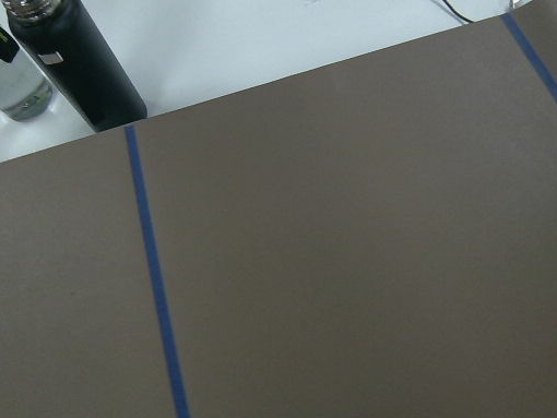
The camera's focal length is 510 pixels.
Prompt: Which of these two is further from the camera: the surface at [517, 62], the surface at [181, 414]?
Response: surface at [517, 62]

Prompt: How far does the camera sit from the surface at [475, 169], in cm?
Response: 44.0

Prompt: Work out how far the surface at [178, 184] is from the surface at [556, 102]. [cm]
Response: 35.7

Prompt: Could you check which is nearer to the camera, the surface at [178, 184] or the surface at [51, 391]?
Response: surface at [51, 391]

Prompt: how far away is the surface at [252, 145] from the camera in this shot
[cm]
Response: 47.8

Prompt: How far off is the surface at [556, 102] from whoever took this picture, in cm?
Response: 45.8

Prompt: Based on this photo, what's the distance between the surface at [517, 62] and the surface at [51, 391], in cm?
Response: 50.3

